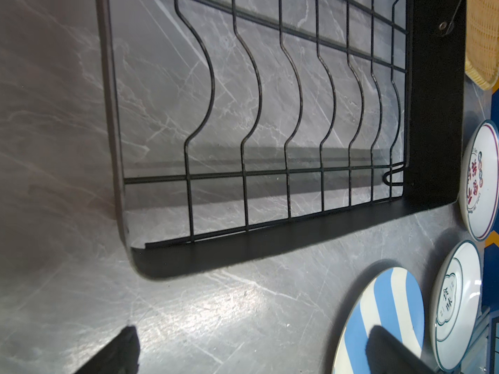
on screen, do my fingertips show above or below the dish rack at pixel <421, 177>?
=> below
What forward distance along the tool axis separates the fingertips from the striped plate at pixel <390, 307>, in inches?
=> approx. 5.9 in
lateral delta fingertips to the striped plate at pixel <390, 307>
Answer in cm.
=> right: 17.1 cm
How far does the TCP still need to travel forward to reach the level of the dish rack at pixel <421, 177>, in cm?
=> approx. 17.3 cm
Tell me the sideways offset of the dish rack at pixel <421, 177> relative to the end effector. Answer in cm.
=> right: 17.5 cm
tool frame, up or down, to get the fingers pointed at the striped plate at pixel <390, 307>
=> down
